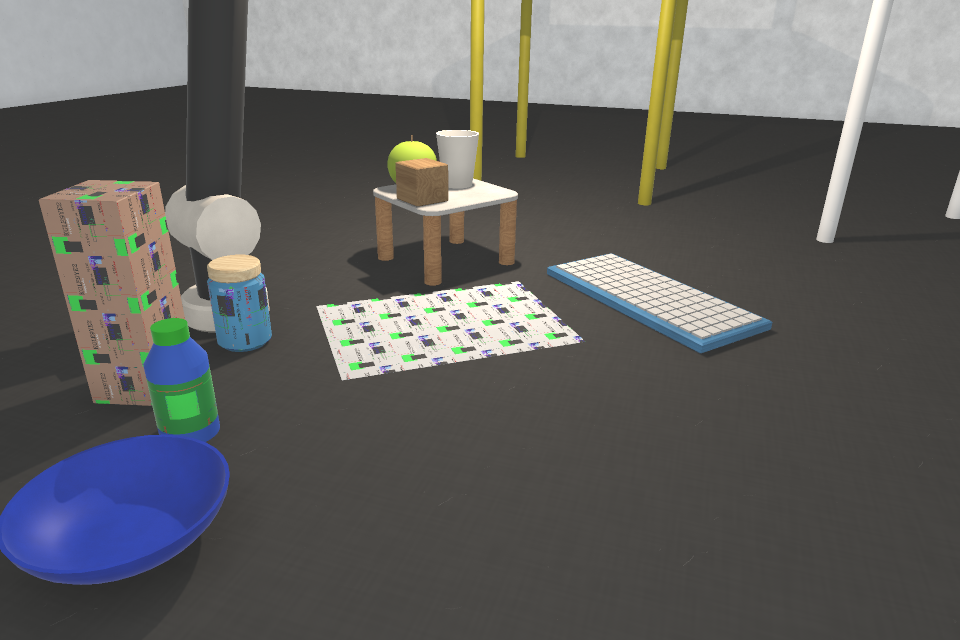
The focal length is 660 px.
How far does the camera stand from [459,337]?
0.818 m

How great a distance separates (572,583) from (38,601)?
1.192ft

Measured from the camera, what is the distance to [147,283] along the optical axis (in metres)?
0.632

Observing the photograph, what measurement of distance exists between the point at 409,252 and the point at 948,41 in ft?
7.792

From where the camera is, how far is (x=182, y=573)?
18.55 inches

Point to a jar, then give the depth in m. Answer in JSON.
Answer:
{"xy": [239, 302], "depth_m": 0.744}

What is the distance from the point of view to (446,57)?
9.790 ft

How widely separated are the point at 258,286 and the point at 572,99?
240.5 cm

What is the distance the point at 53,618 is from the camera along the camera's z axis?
1.427 ft

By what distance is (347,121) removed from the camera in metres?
2.375

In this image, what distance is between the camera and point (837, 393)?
710 mm

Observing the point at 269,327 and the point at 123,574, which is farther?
the point at 269,327

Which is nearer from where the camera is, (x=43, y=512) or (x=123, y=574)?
(x=123, y=574)

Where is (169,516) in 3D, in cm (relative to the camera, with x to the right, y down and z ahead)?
(-24.2, 15.3, 51.8)

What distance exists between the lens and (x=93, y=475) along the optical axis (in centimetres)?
53.3

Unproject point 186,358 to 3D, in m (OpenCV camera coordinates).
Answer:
(-0.257, 0.034, 0.580)

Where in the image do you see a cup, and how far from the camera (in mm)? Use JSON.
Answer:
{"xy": [458, 155], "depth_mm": 1013}

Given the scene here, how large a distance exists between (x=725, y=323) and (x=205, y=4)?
701mm

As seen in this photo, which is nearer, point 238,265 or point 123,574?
point 123,574
